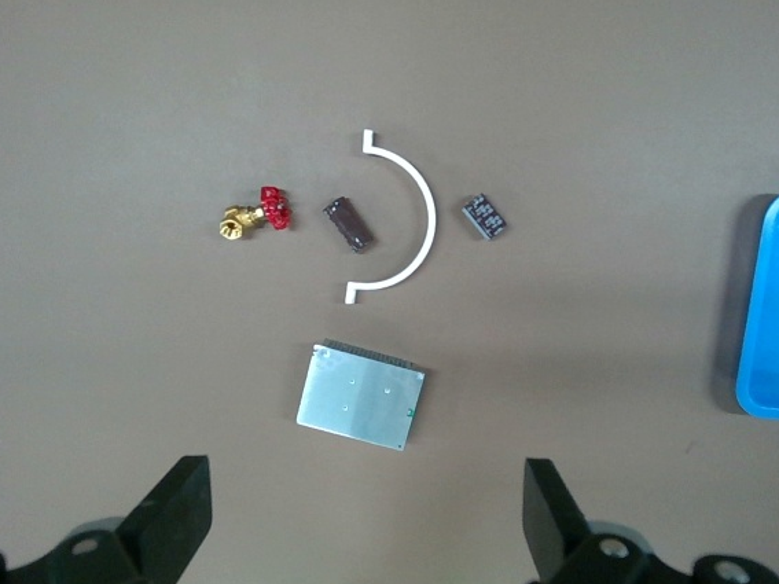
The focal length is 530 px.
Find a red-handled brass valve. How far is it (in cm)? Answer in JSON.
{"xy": [275, 212], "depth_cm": 58.5}
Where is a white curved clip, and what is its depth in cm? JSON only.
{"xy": [370, 149], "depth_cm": 59.2}
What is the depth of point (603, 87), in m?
0.601
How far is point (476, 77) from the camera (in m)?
0.603
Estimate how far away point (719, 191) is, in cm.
61.3
